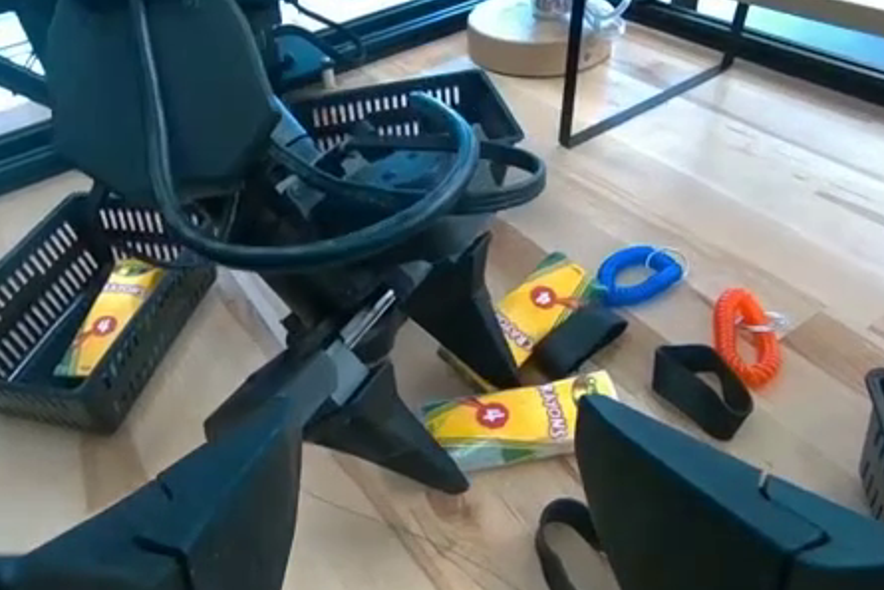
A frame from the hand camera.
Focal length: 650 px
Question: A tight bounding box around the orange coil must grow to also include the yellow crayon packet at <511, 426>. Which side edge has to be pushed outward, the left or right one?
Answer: left

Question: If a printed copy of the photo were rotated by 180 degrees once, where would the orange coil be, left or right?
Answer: left

